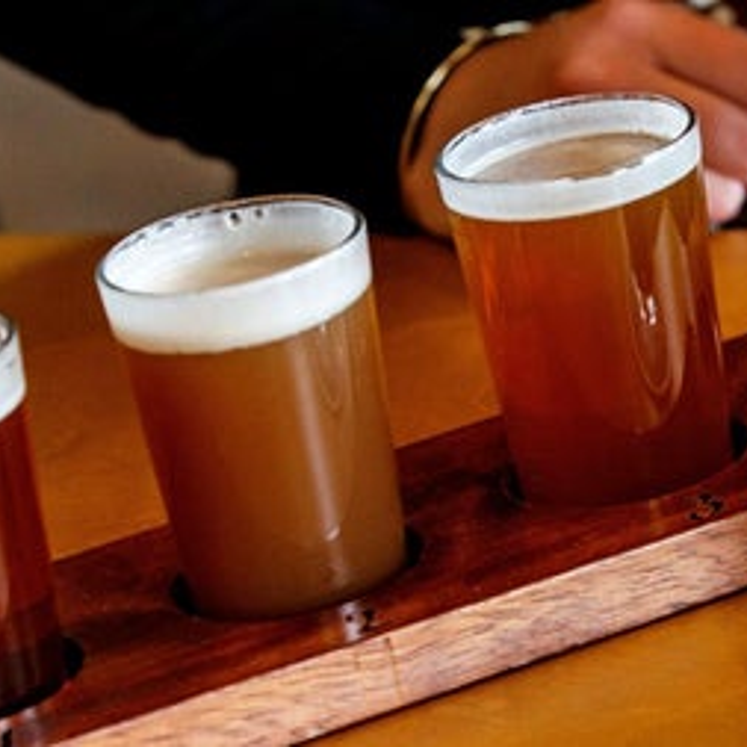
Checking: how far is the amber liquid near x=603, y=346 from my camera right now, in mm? 758 mm
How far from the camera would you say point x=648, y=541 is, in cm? 75.0 cm
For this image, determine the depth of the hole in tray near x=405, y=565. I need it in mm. 763 mm
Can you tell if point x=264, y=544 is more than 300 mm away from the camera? Yes
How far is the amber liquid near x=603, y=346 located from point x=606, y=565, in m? 0.047 m
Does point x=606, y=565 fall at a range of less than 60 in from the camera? Yes
